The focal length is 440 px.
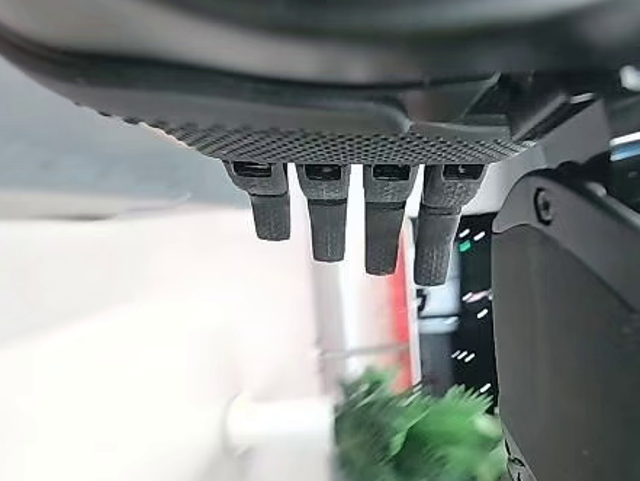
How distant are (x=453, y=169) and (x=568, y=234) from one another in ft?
0.172

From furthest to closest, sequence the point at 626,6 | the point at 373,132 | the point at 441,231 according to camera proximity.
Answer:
the point at 441,231 → the point at 373,132 → the point at 626,6

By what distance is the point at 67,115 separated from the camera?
0.533 meters

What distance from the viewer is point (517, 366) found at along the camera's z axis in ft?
0.260

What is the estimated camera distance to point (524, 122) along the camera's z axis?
0.208ft

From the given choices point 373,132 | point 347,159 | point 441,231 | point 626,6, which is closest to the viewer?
point 626,6

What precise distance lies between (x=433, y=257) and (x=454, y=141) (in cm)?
8.0

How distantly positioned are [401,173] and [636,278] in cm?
7.6

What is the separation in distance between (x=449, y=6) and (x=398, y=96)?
14 mm

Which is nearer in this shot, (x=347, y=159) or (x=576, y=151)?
(x=576, y=151)

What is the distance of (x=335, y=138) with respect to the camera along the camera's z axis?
3.12 inches

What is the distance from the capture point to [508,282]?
81mm

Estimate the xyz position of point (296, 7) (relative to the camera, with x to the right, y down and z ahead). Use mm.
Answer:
(-2, -23, 47)

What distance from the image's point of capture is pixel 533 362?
0.242 ft

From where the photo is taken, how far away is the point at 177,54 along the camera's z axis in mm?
56

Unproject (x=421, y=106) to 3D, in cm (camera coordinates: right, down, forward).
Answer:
(1.4, -1.7, 6.0)

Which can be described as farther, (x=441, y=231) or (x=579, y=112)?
(x=441, y=231)

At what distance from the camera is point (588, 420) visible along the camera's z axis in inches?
2.30

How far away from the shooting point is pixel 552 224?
0.062 m

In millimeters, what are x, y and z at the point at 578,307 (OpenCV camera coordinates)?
(36, 9, 59)

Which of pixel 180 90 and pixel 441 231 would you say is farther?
pixel 441 231

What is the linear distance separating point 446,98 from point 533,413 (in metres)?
0.051
